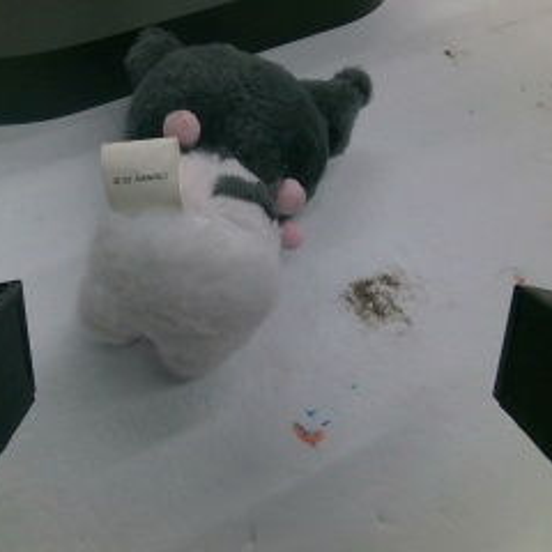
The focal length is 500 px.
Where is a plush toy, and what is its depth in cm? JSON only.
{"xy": [182, 284], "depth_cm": 10.9}
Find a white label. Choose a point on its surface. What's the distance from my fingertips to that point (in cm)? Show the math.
Where the fingertips would meet: at (259, 304), depth ≈ 11.2 cm
White label: at (141, 162), depth ≈ 10.9 cm
Ahead = object depth - fingertip depth = 10.9 - 11.2 = -0.3 cm
Right of the fingertips ≈ -2.6 cm
Down from the fingertips ≈ -3.1 cm
Straight-line distance = √(ahead² + right² + down²) = √((-0.3)² + (-2.6)² + (-3.1)²) = 4.1 cm
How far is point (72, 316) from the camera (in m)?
0.156
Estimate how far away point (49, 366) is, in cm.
14.7
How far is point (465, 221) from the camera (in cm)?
18.9
